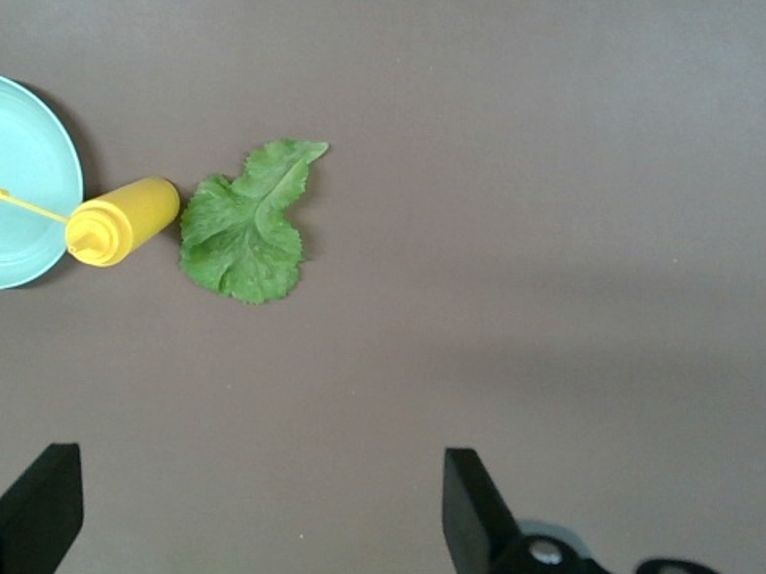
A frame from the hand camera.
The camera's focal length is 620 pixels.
From the camera's view, to catch the yellow bottle near x=112, y=223 before it topples sideways into the lettuce leaf near x=243, y=252, put the support on its left or right side? Answer: right
Does moving the yellow bottle near x=112, y=223 rightward, as the camera sees it, eat into the gap between it and the lettuce leaf near x=243, y=252? Answer: yes
